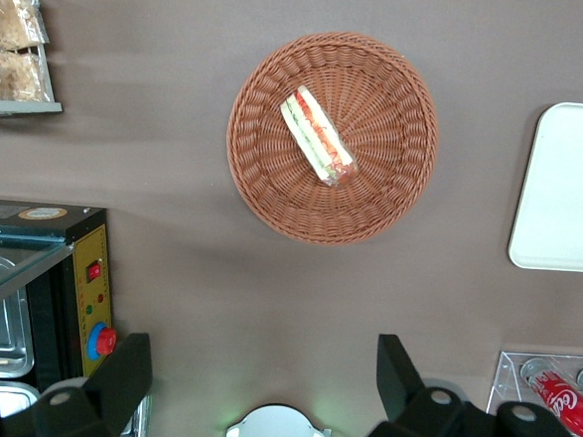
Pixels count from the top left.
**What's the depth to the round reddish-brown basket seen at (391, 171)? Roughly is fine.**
0.58 meters

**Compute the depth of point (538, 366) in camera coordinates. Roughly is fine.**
0.67 meters

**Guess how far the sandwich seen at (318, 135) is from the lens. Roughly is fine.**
0.49 meters

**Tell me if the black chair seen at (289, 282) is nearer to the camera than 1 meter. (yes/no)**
Can't see any black chair

